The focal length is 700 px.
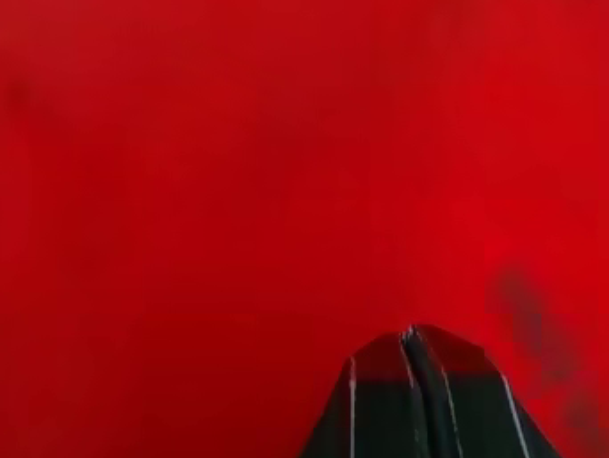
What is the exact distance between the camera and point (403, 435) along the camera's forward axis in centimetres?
6.5

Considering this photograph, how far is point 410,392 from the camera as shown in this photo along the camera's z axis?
7.0 cm

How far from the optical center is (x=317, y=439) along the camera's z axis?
2.63 inches

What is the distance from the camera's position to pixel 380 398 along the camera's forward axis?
0.069 m

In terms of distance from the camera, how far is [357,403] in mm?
69
